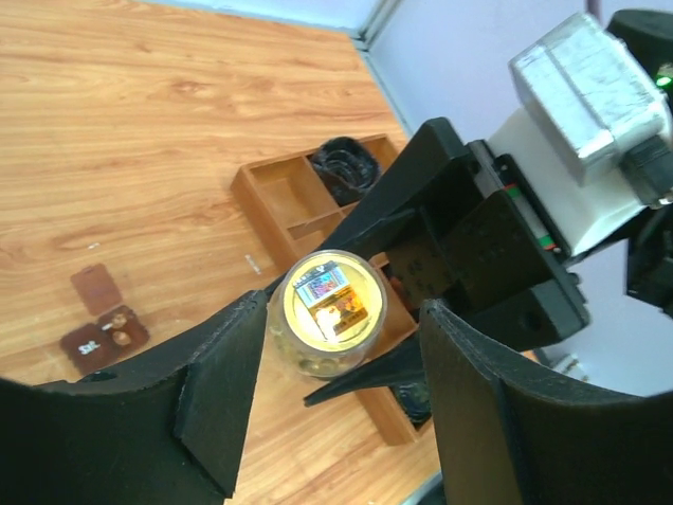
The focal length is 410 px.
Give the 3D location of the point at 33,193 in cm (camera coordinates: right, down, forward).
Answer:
(-28.2, -5.5, 38.6)

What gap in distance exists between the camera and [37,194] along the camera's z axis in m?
0.388

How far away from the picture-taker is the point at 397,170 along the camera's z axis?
0.181m

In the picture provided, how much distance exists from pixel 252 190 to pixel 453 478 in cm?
39.5

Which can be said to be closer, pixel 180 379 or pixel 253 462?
pixel 180 379

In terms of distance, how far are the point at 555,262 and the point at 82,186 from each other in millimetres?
428

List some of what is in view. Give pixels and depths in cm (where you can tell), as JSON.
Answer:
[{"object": "divided wooden tray", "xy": [279, 199]}, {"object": "small reddish-brown box", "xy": [103, 321], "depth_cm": 34.7}]

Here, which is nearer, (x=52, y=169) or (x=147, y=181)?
(x=52, y=169)

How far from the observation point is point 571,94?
11.4 centimetres

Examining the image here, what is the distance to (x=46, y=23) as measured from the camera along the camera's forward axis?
0.477m

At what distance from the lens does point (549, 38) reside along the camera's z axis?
0.384 feet

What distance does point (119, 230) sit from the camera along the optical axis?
0.410 meters

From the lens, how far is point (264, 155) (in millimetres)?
548

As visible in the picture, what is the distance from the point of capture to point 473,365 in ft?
0.294

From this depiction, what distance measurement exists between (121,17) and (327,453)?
58.5 centimetres

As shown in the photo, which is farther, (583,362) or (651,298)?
(583,362)

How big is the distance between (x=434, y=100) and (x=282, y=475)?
68.7 centimetres

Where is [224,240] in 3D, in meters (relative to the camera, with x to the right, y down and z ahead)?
(-0.124, -0.013, 0.462)
